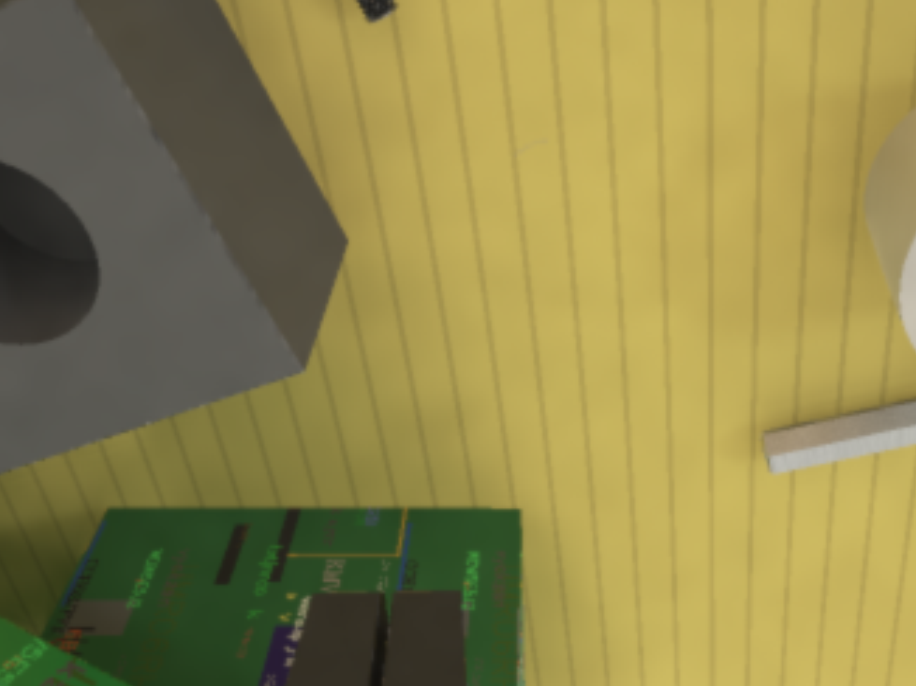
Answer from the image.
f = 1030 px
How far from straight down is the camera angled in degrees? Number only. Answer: 34
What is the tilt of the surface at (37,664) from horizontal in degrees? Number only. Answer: 90
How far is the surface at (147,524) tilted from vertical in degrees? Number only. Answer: 0
